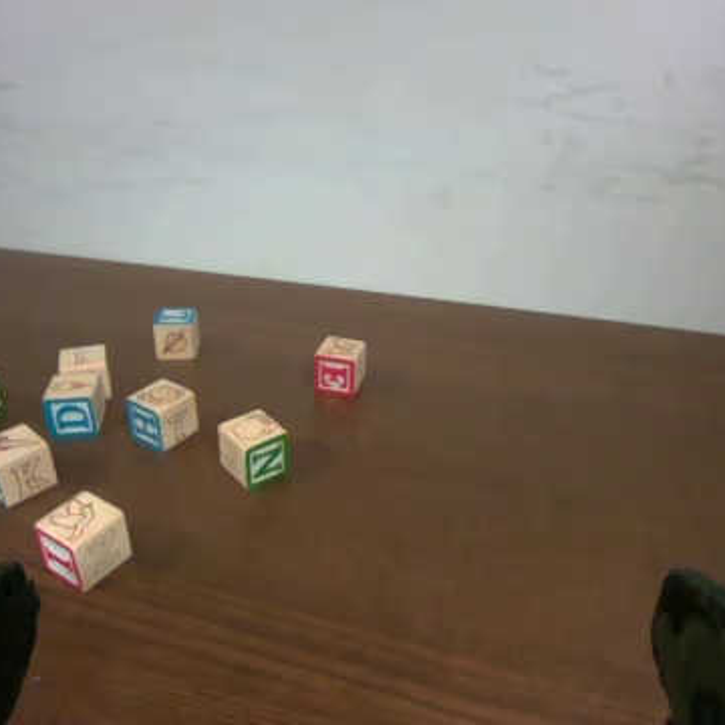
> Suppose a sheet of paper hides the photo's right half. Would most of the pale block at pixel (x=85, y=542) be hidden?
No.
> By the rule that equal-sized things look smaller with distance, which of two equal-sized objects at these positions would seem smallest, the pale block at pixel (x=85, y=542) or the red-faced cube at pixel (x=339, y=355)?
The red-faced cube.
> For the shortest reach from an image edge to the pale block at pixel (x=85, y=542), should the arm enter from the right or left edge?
Left.
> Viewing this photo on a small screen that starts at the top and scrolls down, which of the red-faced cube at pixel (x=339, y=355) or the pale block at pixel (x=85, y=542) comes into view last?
The pale block.
